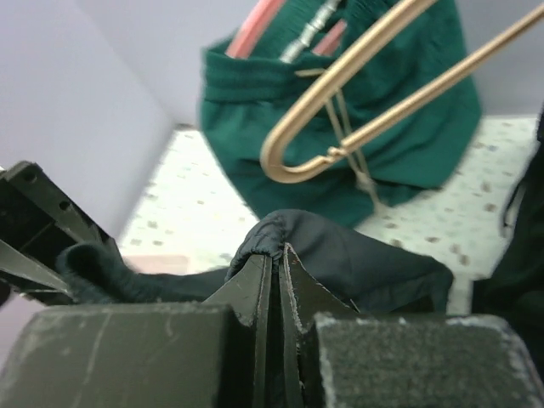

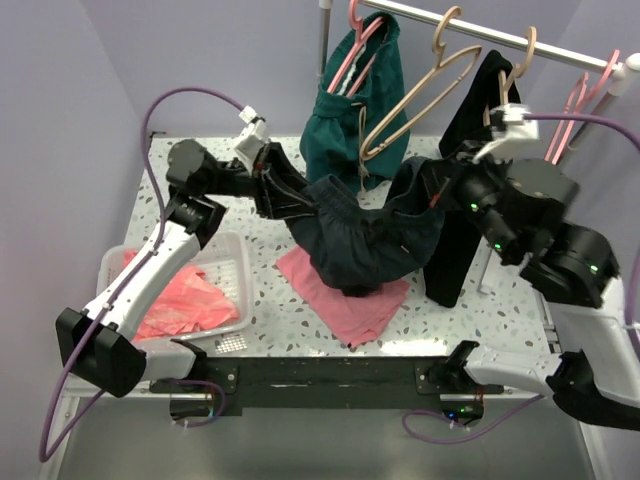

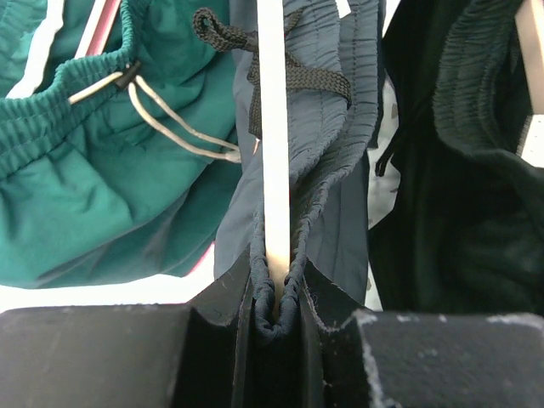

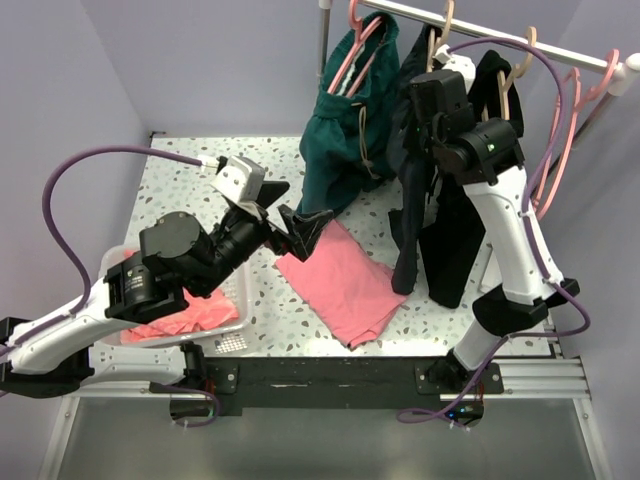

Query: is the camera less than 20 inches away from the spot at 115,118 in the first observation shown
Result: Nope.
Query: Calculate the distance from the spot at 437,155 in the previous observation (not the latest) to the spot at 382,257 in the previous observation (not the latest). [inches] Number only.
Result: 9.2
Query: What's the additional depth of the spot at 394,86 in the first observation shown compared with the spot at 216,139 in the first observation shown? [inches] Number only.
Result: 6.1
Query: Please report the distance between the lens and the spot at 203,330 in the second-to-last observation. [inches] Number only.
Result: 1.6
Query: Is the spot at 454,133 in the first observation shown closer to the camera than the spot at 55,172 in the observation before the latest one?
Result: Nope.
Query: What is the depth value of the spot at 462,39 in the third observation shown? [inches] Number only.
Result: 8.4
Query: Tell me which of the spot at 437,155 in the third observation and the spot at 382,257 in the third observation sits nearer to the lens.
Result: spot at 437,155 in the third observation
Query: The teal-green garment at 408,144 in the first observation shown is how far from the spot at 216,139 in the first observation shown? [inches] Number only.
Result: 14.7
